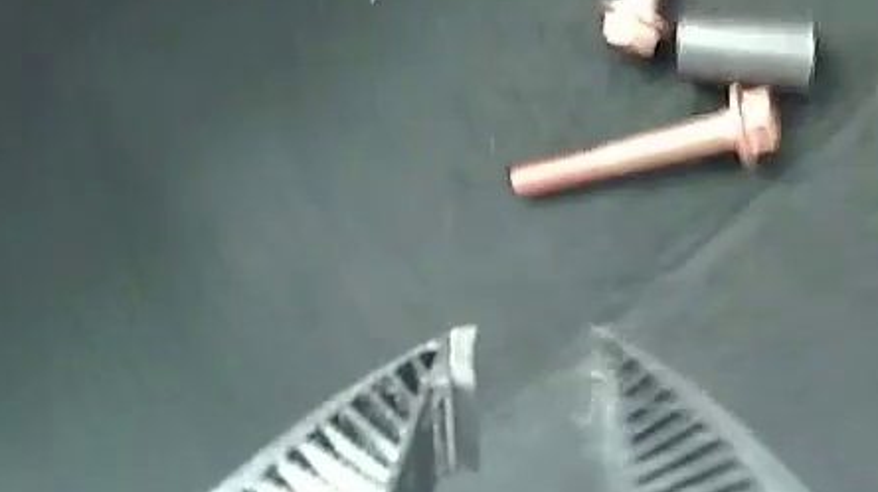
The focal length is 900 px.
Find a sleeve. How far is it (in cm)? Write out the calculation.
Position in the image: (742, 52)
Edges: (743, 84), (747, 21)
Apparent size = sqrt((747 - 743)^2 + (84 - 21)^2) = 63 px
True size ≈ 1.5 cm
Depth = focal length * true size / apparent size = 900 * 1.5 / 63 = 21.4 cm
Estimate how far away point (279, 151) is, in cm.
27.8
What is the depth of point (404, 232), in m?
0.27
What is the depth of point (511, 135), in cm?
25.1
